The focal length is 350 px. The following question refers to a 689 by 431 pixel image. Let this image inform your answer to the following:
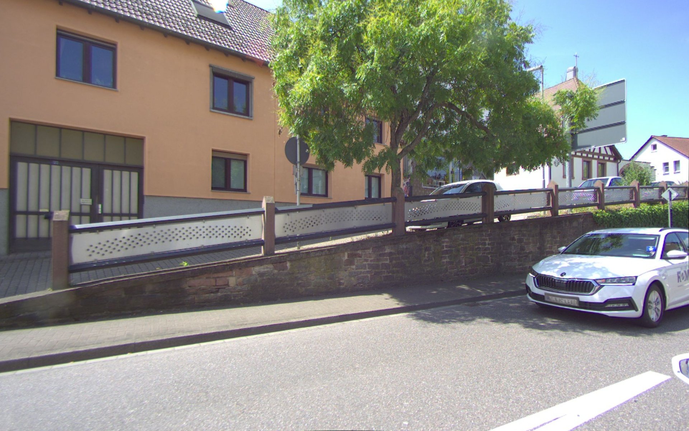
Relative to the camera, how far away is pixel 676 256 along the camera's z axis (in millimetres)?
5915

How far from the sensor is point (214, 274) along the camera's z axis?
6113 mm

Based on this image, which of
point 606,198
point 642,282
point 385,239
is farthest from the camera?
point 606,198

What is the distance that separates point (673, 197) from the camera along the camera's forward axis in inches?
713

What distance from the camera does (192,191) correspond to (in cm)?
1124

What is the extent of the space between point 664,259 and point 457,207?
515 cm

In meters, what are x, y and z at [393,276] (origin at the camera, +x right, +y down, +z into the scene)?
(1.06, 1.25, 7.98)

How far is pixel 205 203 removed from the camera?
11520mm

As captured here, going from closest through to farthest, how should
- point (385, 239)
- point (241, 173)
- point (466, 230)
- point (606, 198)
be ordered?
1. point (385, 239)
2. point (466, 230)
3. point (241, 173)
4. point (606, 198)

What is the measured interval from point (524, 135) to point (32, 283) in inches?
427

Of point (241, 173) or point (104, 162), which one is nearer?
point (104, 162)

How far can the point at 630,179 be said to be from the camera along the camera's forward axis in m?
14.9

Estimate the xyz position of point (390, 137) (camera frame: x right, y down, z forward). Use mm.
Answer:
(1021, -1837, 8399)

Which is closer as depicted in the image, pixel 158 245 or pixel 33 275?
pixel 158 245

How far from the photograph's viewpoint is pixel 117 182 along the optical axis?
10119 mm

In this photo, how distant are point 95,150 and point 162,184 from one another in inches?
73.2

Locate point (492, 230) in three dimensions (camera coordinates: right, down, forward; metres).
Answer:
(3.96, 0.31, 9.64)

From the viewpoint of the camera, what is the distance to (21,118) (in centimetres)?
870

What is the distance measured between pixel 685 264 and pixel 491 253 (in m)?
4.05

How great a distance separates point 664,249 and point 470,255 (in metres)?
3.91

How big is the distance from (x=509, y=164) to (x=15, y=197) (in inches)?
511

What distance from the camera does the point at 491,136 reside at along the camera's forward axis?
28.5 ft

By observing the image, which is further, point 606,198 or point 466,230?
point 606,198
